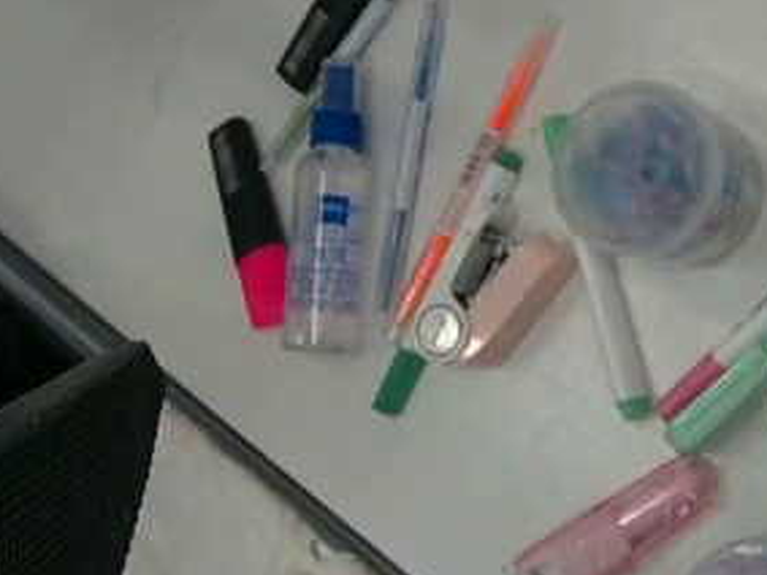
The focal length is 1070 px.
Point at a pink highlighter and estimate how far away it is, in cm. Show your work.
Pixel: (616, 532)
Edge pixels: (599, 501), (638, 563)
Apparent span = √((638 - 599)² + (563 - 501)²) = 73 px
True span ≈ 2.5 cm
Distance from the camera = focal length × true span / apparent span = 1070 × 2.5 / 73 = 36.6 cm
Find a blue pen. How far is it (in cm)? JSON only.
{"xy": [432, 36], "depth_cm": 46.6}
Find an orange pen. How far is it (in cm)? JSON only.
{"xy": [532, 58], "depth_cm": 43.7}
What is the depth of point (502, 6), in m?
0.452
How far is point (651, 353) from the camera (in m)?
0.395
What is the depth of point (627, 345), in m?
0.395
